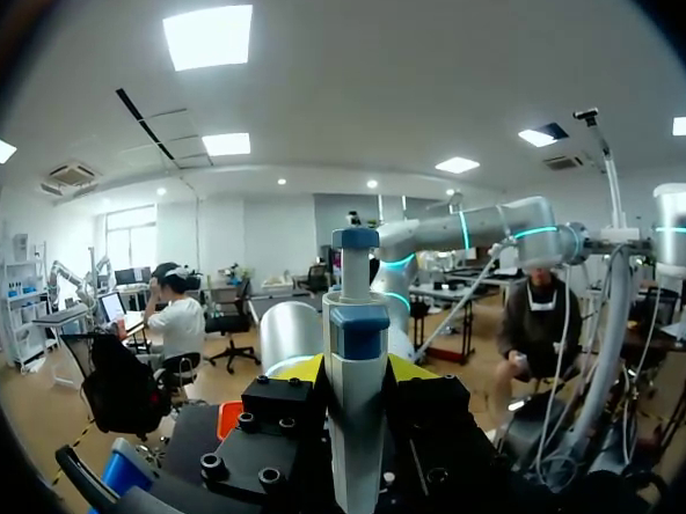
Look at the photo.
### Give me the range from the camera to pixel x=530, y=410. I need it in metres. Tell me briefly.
Pixel x=530, y=410 sits 0.76 m from the camera.

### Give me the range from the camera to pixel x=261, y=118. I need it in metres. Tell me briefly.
Pixel x=261, y=118 sits 2.24 m from the camera.

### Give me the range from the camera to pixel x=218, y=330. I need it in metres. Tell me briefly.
Pixel x=218, y=330 sits 2.24 m from the camera.

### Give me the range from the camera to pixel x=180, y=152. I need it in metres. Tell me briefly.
Pixel x=180, y=152 sits 2.52 m from the camera.

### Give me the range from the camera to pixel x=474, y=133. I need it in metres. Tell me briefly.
Pixel x=474, y=133 sits 2.63 m from the camera.

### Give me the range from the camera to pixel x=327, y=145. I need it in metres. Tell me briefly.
Pixel x=327, y=145 sits 3.16 m from the camera.

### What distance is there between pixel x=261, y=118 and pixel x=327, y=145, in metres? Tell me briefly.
The actual distance between pixel x=261, y=118 and pixel x=327, y=145 is close to 1.14 m.

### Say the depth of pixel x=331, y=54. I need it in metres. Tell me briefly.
Pixel x=331, y=54 is at a depth of 1.38 m.

